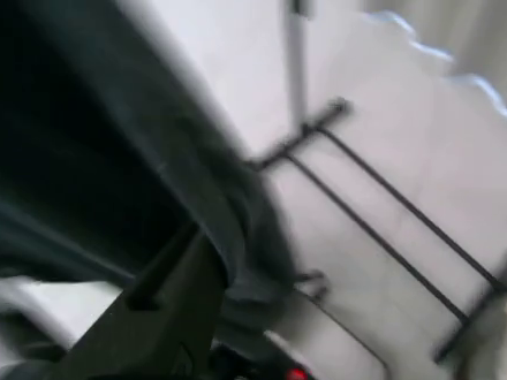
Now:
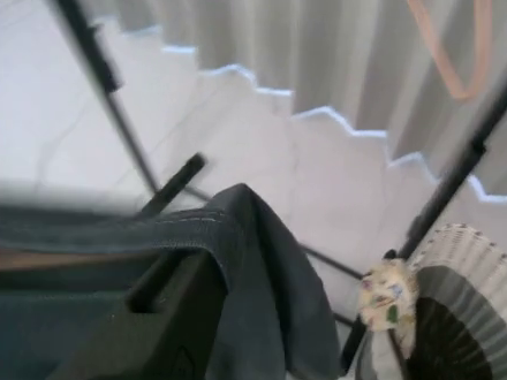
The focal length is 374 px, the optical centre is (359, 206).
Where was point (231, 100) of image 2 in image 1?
[384, 50]
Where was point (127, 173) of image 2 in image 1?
[274, 102]
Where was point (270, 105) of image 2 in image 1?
[423, 62]
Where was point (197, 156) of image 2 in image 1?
[340, 101]
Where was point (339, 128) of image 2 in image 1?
[489, 102]
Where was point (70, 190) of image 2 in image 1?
[223, 107]
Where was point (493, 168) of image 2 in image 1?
out of view
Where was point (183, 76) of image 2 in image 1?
[343, 16]
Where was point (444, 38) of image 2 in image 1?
out of view
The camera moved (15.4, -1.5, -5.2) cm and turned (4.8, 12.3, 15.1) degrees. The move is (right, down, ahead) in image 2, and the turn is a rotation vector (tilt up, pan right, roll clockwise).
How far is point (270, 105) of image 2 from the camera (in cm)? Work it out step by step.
Same point in image 1: (423, 62)
Lens distortion: small
With the camera's turn undone = (423, 62) rotated by (-4.8, -12.3, -15.1) degrees = (308, 96)
Disparity in x = 308 − 270 = 38 px
Pixels from centre = 308 − 359 = -51 px
Depth = (focal length × move right − pixels from centre × move ahead) / disparity = (374 × 15.4 − (-51) × (-5.2)) / 38 = (5759.6 − 265.2) / 38 = 5494.4 / 38 = 144.6 cm
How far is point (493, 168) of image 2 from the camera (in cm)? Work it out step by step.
Same point in image 1: out of view, so can't triangulate
Depth by eye ≈ 130.4 cm
